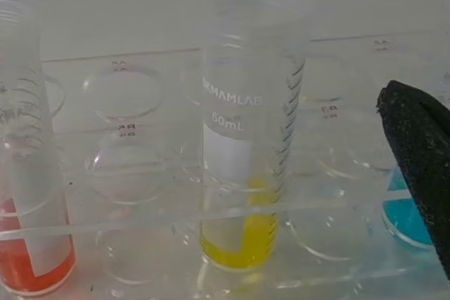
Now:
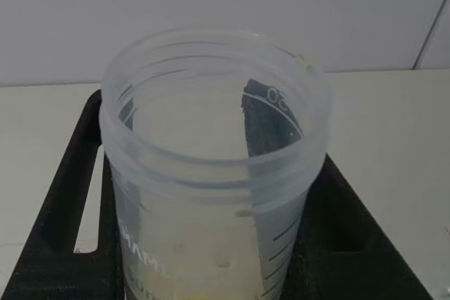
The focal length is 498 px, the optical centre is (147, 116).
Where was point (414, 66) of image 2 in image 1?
out of view
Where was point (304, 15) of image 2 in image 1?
out of view
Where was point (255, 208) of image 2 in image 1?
moved
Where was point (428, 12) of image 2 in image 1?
out of view
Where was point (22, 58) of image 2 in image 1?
out of view
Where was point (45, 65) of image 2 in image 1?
out of view
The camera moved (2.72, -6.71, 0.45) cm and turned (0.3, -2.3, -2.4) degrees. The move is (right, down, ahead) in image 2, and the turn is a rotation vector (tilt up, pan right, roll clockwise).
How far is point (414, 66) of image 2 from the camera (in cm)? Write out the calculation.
Match in image 1: out of view, so can't triangulate
Depth ≈ 39.1 cm
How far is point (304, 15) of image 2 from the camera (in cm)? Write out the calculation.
Match in image 1: out of view, so can't triangulate
Depth ≈ 34.9 cm
